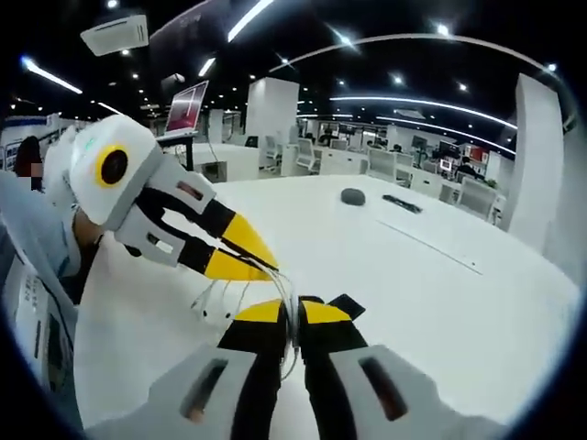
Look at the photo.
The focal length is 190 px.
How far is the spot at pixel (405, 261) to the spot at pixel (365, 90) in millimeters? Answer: Approximately 5038mm
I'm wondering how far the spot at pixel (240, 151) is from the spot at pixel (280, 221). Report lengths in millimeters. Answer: Approximately 1826mm
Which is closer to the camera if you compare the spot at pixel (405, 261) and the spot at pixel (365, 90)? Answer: The spot at pixel (405, 261)
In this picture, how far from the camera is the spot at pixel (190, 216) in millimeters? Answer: Approximately 139mm
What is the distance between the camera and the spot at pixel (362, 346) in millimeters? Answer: Approximately 65mm
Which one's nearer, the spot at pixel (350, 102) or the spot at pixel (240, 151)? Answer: The spot at pixel (240, 151)
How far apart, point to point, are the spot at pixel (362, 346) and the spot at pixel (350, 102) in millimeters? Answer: Approximately 5750mm
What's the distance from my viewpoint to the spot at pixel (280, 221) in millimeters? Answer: Approximately 392mm
